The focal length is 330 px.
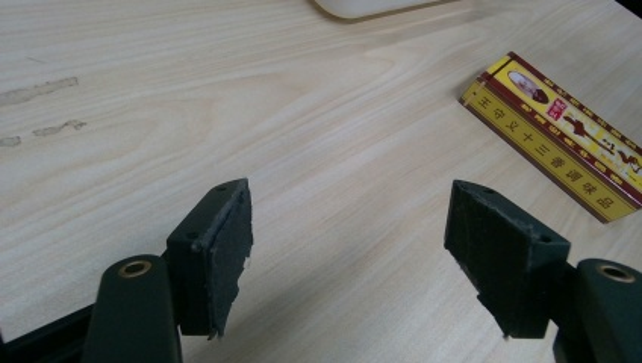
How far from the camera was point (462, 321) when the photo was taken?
147 millimetres

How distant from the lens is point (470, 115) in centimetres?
22.6

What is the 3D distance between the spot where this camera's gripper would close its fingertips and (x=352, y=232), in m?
0.045

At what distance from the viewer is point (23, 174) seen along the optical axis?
128mm

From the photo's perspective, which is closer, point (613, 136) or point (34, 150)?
point (34, 150)

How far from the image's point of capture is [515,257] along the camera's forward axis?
0.072 meters

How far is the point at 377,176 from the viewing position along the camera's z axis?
0.176 m

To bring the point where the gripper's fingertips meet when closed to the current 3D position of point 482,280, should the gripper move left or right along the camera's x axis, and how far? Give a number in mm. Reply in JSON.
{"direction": "right", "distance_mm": 32}

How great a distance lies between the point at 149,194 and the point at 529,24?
0.384 meters

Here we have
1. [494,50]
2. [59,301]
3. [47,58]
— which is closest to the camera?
[59,301]

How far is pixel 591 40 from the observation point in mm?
358

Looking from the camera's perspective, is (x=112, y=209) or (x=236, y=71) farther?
(x=236, y=71)

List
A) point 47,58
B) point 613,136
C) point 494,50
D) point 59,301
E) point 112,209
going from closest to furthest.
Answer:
point 59,301 < point 112,209 < point 47,58 < point 613,136 < point 494,50

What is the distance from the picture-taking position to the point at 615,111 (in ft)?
0.948

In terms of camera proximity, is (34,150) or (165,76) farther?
(165,76)

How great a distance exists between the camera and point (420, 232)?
16.6 cm

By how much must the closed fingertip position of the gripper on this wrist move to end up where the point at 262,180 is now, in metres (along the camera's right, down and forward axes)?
(-0.037, -0.008, 0.042)

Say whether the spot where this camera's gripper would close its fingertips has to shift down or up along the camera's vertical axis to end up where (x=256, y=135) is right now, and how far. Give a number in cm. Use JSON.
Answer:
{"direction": "up", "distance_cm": 3.1}

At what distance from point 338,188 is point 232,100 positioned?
0.074 metres

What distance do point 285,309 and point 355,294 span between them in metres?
0.031

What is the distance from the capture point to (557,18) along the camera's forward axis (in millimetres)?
361

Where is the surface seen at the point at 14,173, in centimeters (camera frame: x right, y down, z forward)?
(-12.0, -0.3, 12.7)

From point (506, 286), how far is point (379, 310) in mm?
73

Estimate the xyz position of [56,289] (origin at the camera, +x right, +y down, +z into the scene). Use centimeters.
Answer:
(-9.1, 3.7, 11.2)

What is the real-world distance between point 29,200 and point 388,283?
148mm

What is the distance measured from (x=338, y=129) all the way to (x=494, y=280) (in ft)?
0.406

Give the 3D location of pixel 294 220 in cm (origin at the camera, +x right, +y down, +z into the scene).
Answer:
(-1.2, 1.7, 15.0)
